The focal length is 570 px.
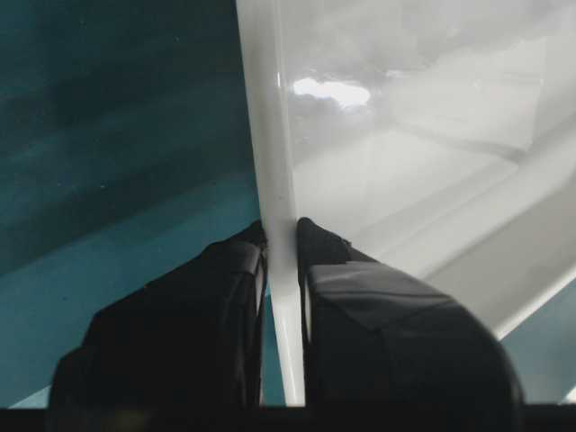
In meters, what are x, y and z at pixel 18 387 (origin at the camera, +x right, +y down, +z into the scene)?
(-0.075, 0.051, 0.165)

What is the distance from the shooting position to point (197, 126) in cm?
16.4

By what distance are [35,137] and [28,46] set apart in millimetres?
22

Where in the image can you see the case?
(406,136)

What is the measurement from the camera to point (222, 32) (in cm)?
15.7

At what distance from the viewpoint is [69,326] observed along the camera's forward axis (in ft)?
0.546

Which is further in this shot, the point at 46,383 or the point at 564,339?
the point at 564,339

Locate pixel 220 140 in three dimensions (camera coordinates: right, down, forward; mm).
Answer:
(-17, -21, 170)

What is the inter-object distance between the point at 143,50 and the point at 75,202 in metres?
0.044

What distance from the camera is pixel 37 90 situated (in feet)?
0.449

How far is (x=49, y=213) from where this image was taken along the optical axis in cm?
15.1

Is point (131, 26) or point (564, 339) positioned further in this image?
point (564, 339)

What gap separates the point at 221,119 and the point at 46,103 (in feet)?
0.160

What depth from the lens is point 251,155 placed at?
178 mm

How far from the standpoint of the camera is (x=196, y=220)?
176mm

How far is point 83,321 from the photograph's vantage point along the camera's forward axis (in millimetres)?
168

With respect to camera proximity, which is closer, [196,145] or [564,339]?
[196,145]
